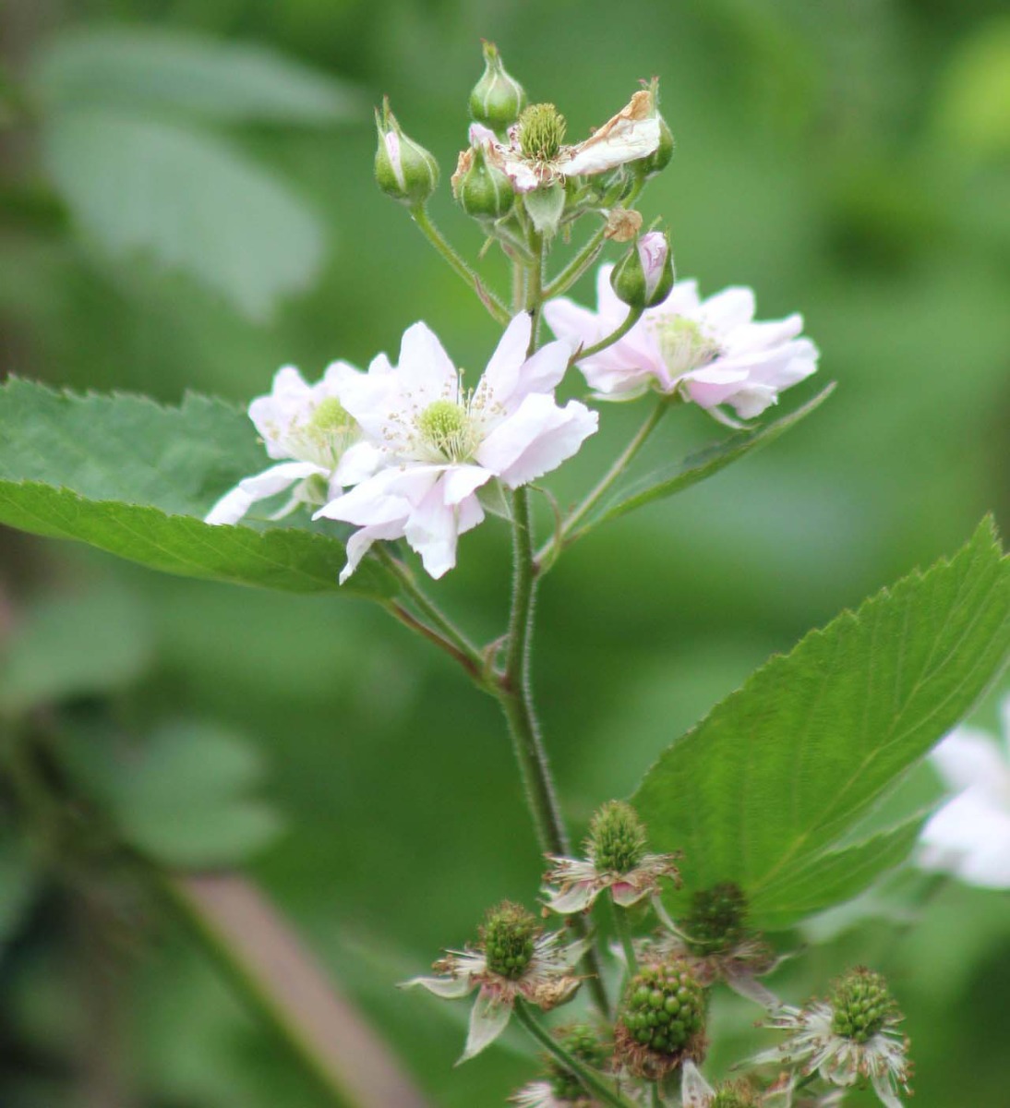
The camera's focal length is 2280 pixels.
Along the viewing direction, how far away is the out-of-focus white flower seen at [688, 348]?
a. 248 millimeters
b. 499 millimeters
a
